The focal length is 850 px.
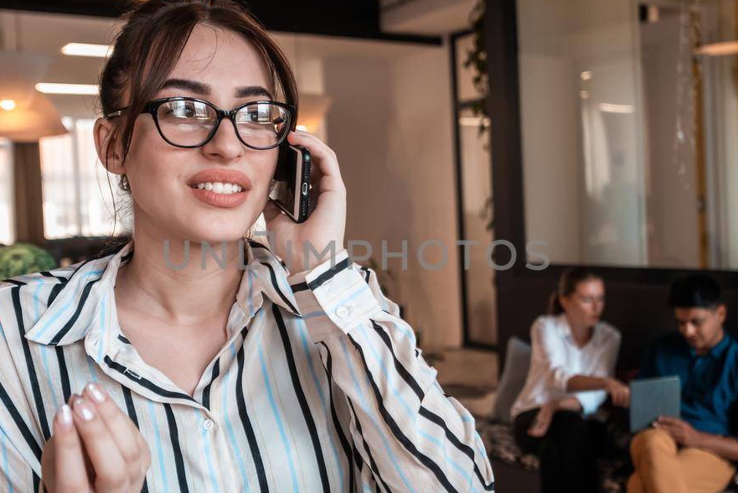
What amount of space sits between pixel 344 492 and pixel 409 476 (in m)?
0.13

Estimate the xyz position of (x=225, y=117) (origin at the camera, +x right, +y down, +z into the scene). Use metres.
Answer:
(-0.18, -0.16, 1.06)

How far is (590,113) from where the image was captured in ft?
15.2

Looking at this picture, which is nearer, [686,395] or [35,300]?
[35,300]

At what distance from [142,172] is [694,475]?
258cm

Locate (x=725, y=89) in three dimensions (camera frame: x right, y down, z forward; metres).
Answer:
(1.70, -0.75, 4.10)

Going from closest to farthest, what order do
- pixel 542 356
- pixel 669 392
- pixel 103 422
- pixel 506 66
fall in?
1. pixel 103 422
2. pixel 669 392
3. pixel 542 356
4. pixel 506 66

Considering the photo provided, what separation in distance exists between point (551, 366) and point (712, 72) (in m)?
1.68

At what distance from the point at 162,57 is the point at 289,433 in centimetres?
50

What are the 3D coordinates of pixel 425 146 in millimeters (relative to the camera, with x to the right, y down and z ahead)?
(567, -1016, 8682)

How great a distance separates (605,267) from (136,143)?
3639 mm

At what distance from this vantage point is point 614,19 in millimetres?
4492

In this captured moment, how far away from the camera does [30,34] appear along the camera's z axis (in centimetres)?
734

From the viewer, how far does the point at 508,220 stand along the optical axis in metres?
4.82

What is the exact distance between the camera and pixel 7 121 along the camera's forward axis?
18.2 feet

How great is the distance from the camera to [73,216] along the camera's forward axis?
44.2 ft

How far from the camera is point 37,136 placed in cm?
571

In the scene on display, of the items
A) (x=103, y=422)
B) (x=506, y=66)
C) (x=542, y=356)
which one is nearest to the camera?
(x=103, y=422)

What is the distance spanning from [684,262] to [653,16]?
49.4 inches

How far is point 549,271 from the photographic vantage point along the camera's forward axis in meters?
4.56

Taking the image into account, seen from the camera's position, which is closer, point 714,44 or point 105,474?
point 105,474

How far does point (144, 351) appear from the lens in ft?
3.62

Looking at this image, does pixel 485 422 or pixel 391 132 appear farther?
pixel 391 132
